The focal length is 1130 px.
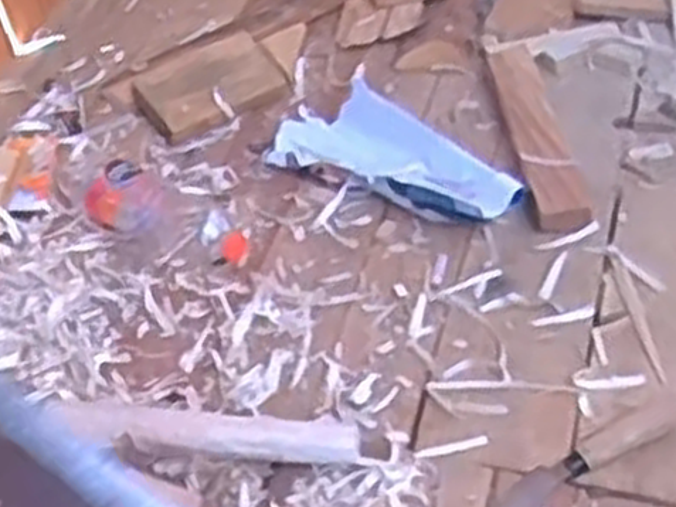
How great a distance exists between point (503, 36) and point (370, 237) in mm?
344

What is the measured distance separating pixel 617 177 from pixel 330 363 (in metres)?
0.348

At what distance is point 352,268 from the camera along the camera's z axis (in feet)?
3.438

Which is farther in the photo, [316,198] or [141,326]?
[316,198]

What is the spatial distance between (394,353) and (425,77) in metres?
0.392

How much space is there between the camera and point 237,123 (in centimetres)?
121.7

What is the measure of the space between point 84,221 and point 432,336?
0.368 m

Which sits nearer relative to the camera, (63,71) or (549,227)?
(549,227)

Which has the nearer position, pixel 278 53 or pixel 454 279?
pixel 454 279

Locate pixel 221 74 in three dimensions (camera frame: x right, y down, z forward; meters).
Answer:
(-0.127, -0.196, 1.232)

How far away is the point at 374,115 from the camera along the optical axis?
115.0cm

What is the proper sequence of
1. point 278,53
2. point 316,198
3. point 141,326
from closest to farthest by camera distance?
point 141,326 → point 316,198 → point 278,53

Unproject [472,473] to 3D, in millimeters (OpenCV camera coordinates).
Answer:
(101, 166, 870)

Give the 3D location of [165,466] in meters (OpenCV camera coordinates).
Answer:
(-0.133, 0.164, 0.872)

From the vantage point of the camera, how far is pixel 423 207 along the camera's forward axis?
1.073 m

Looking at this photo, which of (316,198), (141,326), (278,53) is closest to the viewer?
(141,326)

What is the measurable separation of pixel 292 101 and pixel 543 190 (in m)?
0.320

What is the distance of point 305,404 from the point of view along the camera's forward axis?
0.928 m

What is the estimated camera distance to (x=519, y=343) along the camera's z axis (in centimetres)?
95.7

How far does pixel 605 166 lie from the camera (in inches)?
43.40

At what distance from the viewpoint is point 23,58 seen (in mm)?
1299

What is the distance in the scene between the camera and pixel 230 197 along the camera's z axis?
3.671 feet

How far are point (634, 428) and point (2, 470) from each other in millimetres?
623
